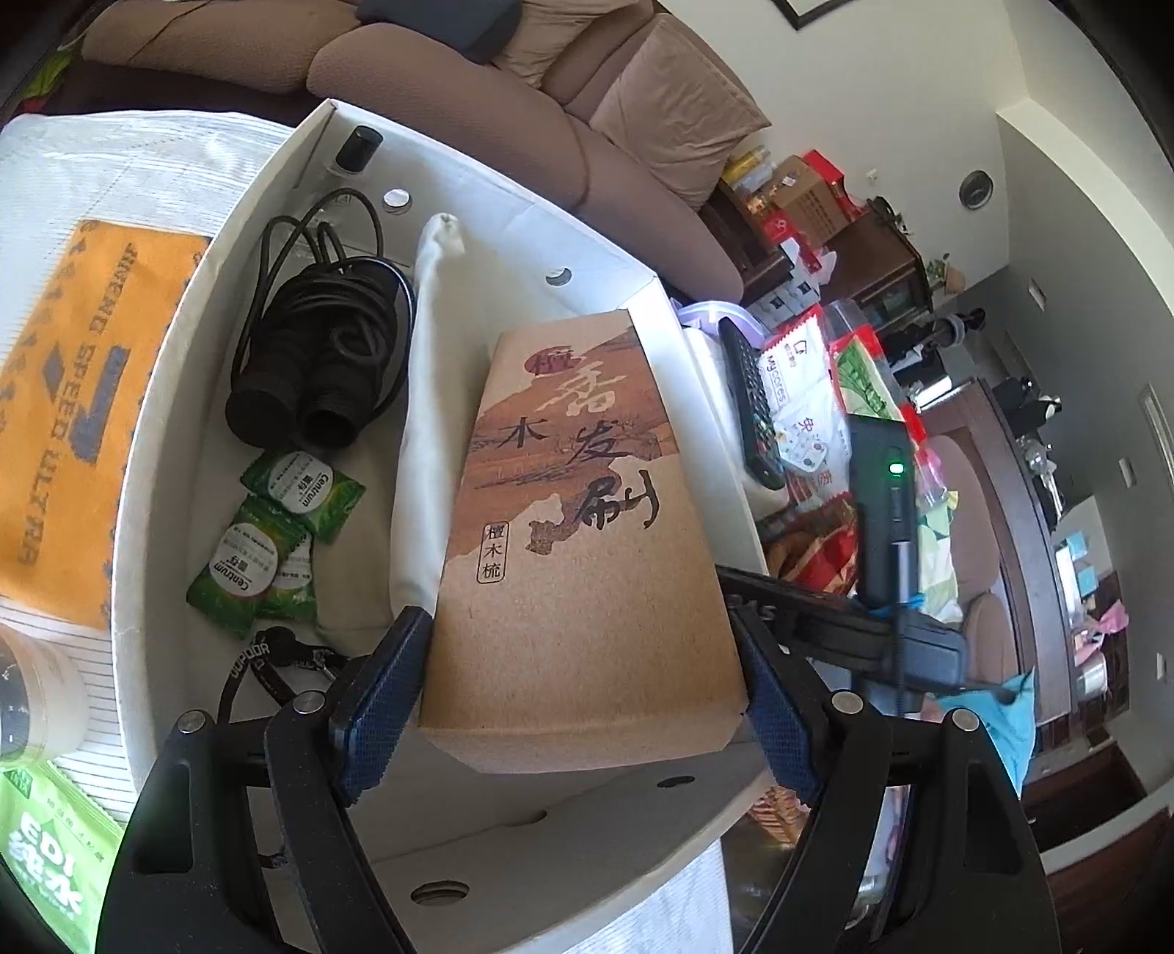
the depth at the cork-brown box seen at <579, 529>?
0.127 meters.
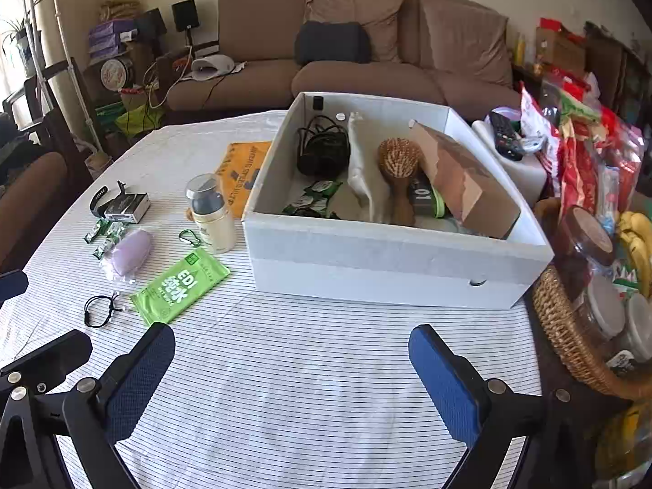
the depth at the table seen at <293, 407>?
0.228 meters.
